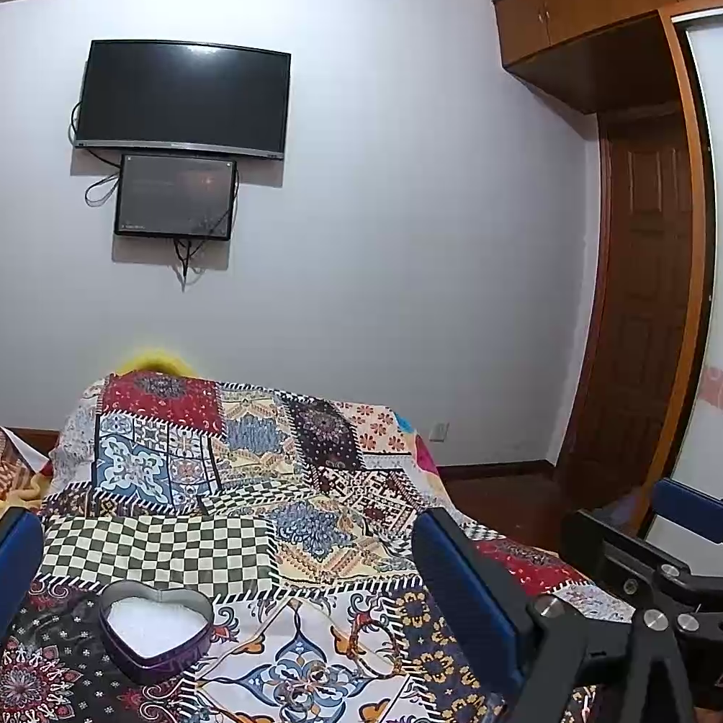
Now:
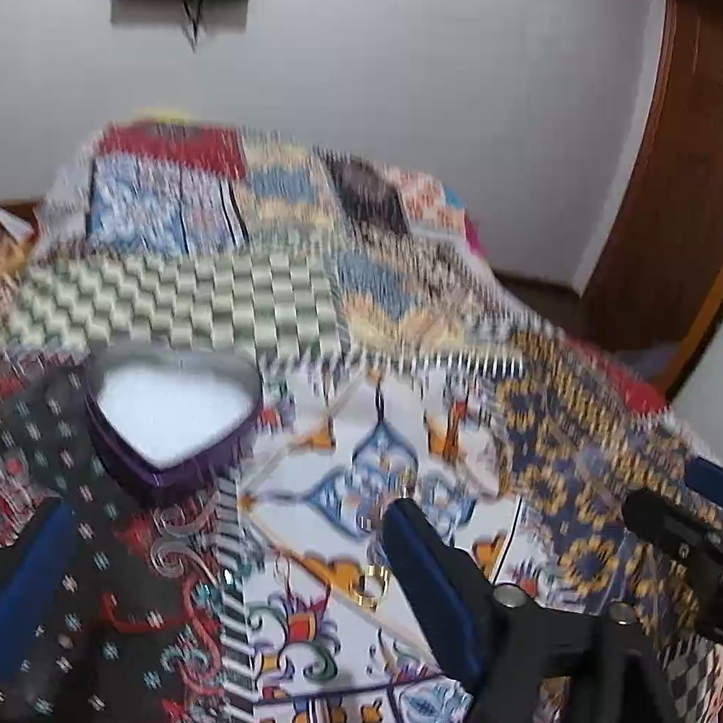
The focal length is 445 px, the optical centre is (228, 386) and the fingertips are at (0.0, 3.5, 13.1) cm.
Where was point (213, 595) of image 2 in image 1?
out of view
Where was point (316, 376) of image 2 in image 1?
[254, 605]
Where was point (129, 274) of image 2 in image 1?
[127, 530]
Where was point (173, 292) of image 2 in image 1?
[157, 545]
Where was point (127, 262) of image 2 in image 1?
[125, 521]
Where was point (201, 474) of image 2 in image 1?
[173, 666]
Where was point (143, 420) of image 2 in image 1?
[136, 632]
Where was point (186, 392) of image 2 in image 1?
[164, 617]
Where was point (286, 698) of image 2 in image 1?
out of view
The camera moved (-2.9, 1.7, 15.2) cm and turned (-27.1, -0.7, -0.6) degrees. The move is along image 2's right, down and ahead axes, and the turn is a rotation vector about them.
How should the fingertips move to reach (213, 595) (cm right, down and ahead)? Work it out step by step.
In image 1: out of view, so can't triangulate
Depth by eye: about 17.7 cm
Right of the camera: about -0.6 cm
Down from the camera: about 9.0 cm
From the fingertips = (right, down, depth) - fingertips = (-0.6, 9.0, 17.7) - (0.0, 3.5, 13.1) = (-0.6, 5.5, 4.6) cm
Would closing now pinch that exact spot? no
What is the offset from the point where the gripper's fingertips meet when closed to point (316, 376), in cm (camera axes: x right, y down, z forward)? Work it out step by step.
In image 1: (254, 605)
Lens distortion: noticeable, but triangulation still works here
Without the rotation = (254, 605) rotated by (27.1, 0.7, 0.6) degrees = (256, 379)
Disparity in x = 256 - 316 = -60 px
Pixels from centre = 256 - 228 = 28 px
Depth = (focal length * move right - pixels from centre * move ahead) / disparity = (445 * (-2.9) - 28 * 15.2) / (-60) = (-1290.5 - 425.6) / (-60) = -1716.1 / (-60) = 28.6 cm
Right of the camera = (x - centre x) * depth / focal length = (316 - 228) * 28.6 / 445 = 5.7 cm
Down from the camera = (y - centre y) * depth / focal length = (376 - 386) * 28.6 / 445 = -0.6 cm
From the fingertips = (right, down, depth) - fingertips = (5.7, -0.6, 28.6) - (0.0, 3.5, 13.1) = (5.7, -4.1, 15.5) cm
Would closing now pinch that exact spot? no
